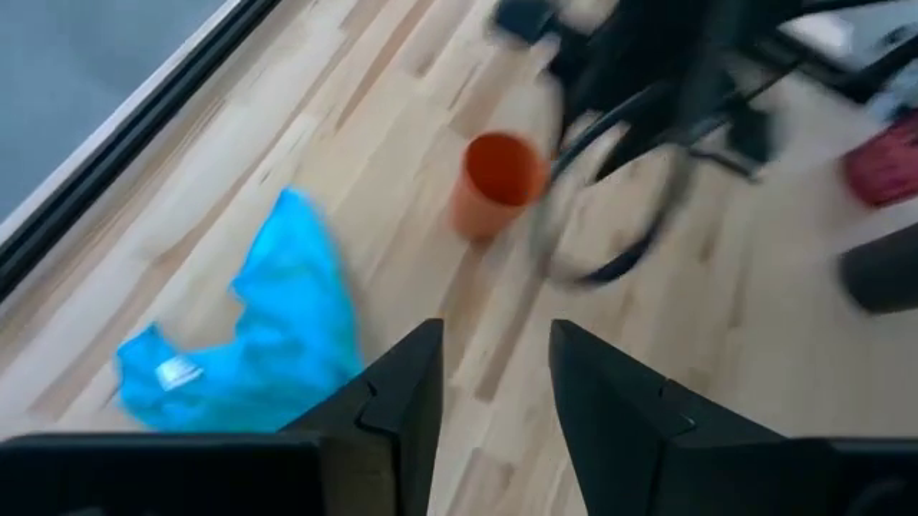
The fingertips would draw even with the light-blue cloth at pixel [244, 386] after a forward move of 22 centimetres.
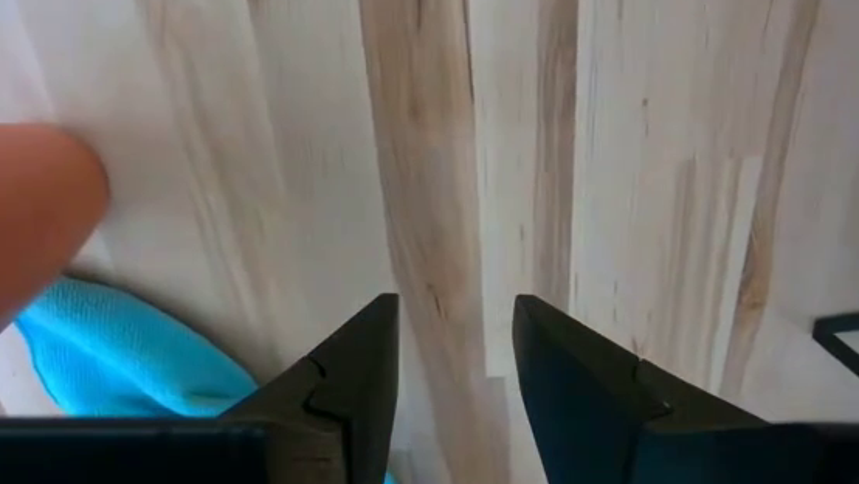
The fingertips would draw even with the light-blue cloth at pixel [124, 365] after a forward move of 10 centimetres.
